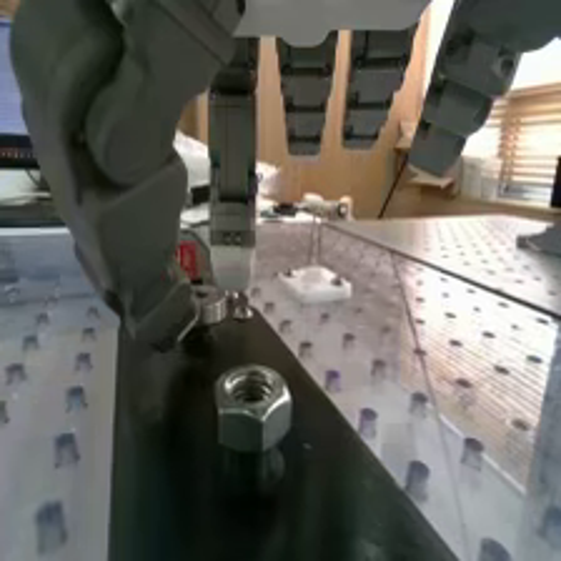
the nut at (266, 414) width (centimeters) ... 1.8
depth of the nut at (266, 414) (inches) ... 3.2
